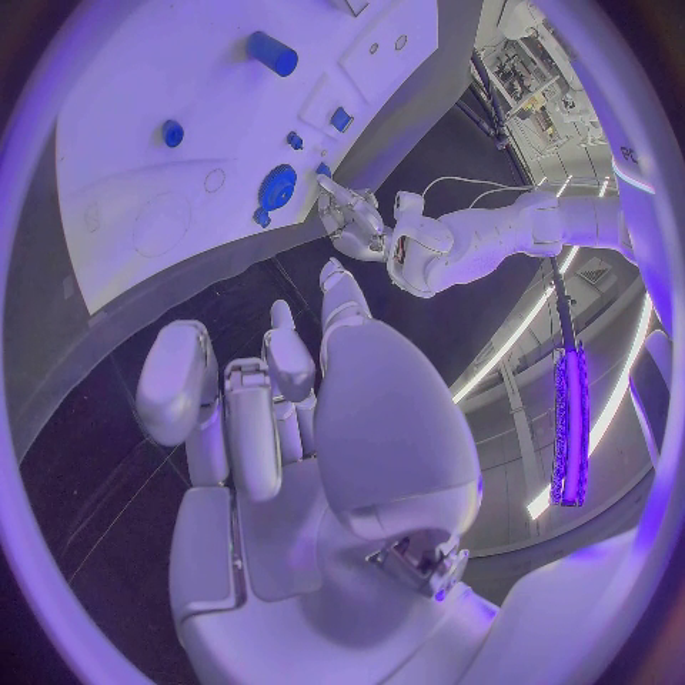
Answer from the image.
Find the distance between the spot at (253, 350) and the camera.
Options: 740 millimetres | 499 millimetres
740 millimetres
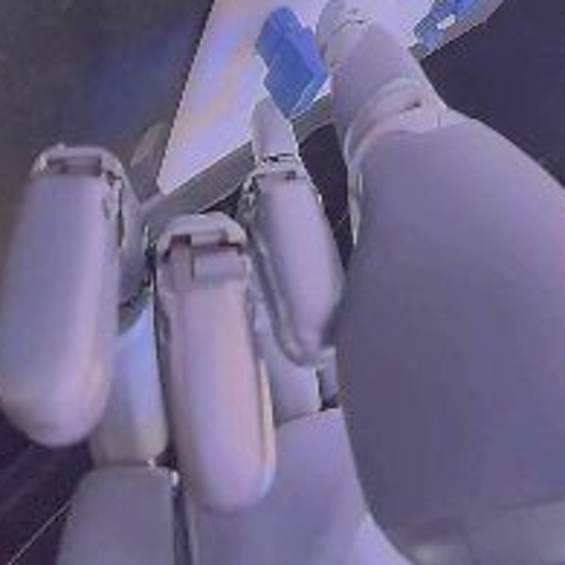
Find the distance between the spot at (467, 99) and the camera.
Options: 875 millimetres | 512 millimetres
875 millimetres
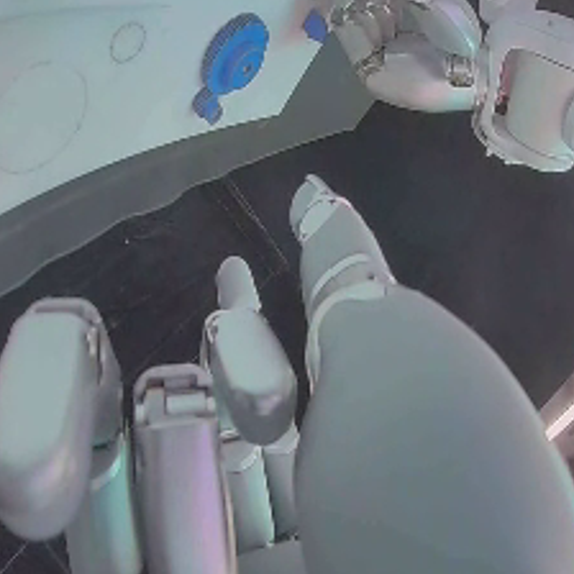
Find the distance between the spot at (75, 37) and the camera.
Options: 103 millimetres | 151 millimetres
151 millimetres
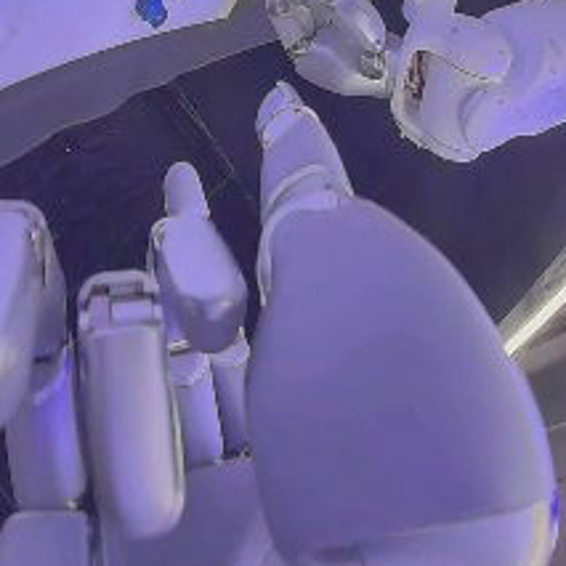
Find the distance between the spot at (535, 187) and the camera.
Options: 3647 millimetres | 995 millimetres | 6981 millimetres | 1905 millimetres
995 millimetres
